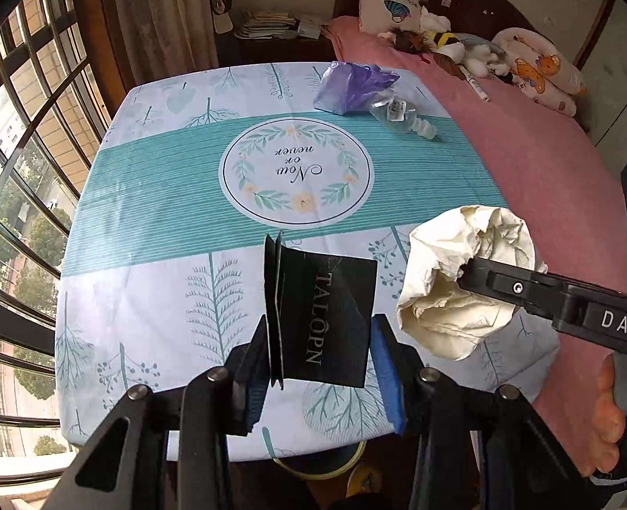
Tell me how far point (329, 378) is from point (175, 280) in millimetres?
214

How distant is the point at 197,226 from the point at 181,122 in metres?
0.22

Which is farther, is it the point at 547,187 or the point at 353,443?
the point at 547,187

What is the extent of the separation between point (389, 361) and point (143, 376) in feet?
0.81

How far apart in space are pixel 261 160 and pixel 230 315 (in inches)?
8.03

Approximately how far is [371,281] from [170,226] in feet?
0.84

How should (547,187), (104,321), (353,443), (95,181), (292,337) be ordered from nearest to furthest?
(292,337) < (353,443) < (104,321) < (95,181) < (547,187)

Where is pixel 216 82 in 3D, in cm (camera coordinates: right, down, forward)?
(-18.9, -33.3, 43.1)

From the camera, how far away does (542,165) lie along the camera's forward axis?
67.1 cm

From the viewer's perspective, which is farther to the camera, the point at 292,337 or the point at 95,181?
the point at 95,181

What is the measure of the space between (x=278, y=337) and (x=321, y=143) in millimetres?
324

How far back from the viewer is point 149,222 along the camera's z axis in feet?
0.94

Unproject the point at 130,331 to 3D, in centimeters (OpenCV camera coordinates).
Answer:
(-19.0, 7.9, 23.1)

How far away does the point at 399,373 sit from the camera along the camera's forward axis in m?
0.08

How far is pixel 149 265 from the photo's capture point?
265 mm

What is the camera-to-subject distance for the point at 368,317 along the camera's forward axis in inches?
4.70

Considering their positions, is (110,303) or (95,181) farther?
(95,181)

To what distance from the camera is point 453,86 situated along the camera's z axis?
81.1 cm

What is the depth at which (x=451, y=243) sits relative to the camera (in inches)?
5.39

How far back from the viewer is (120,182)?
310mm

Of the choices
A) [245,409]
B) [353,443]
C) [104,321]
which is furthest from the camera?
[104,321]

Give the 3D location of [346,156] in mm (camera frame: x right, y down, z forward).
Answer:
(45, -134, 358)

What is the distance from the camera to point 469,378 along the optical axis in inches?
9.40
